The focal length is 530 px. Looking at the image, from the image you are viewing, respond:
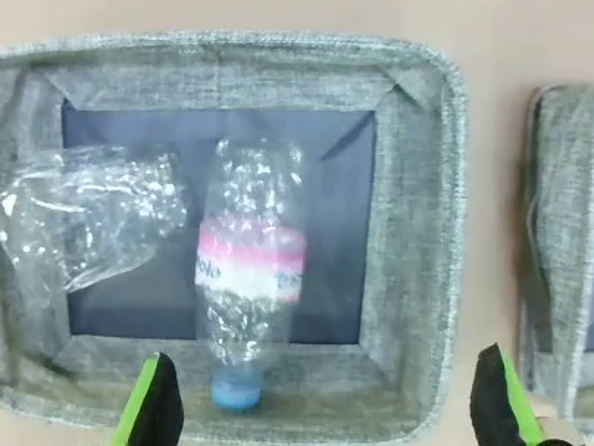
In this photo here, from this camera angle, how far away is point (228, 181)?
0.307m

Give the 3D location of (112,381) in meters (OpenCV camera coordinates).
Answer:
(-0.132, 0.113, 0.355)

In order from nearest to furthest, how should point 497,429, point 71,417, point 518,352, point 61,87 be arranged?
point 497,429, point 71,417, point 61,87, point 518,352

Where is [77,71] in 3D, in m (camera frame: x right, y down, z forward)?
(-0.141, -0.098, 0.315)

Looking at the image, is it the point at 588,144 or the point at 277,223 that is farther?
the point at 277,223

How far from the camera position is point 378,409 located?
0.321 metres

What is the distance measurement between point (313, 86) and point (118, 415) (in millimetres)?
236

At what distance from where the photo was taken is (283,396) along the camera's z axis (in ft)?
1.117

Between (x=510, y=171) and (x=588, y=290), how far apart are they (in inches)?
4.25

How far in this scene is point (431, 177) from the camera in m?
0.323

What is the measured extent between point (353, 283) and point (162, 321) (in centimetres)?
13.3

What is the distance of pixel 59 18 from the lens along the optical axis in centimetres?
33.3

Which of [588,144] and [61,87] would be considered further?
[61,87]

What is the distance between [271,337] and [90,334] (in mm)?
141

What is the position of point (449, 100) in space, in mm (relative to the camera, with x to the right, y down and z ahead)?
(79, -63, 264)

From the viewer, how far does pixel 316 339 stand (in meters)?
0.353

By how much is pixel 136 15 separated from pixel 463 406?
1.183 ft

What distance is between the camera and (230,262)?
0.302 metres

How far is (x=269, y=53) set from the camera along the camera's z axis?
27.7cm

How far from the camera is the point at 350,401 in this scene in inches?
13.31

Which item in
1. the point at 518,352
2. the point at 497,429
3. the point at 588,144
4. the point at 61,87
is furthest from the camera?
the point at 518,352

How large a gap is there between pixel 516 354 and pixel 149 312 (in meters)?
0.263

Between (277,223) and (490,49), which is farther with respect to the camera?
(490,49)
